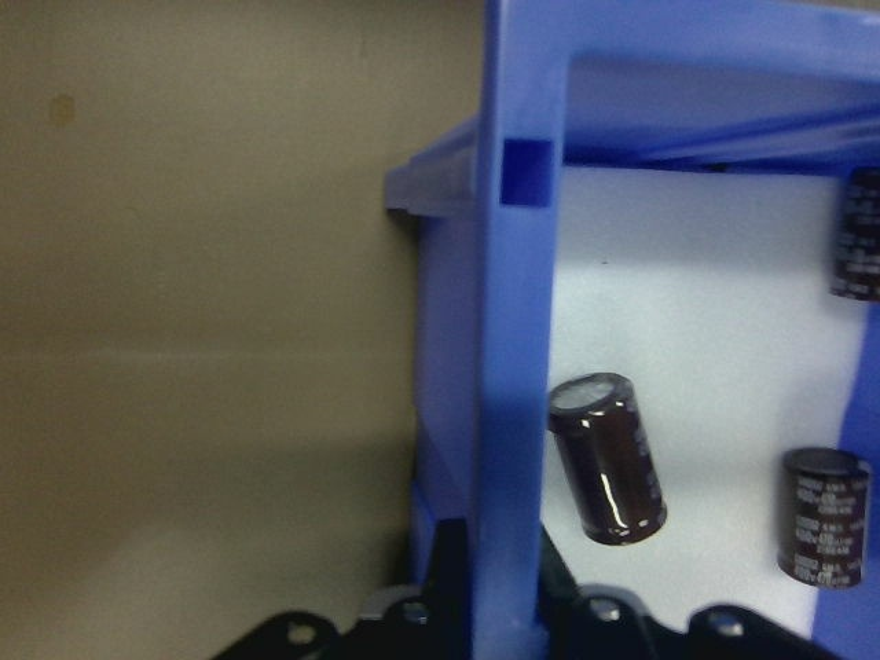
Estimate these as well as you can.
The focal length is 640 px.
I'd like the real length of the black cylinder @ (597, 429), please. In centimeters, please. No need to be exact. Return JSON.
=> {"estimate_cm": 6}
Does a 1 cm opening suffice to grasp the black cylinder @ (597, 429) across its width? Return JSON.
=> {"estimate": false}
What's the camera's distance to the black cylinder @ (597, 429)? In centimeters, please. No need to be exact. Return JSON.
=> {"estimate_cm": 21}
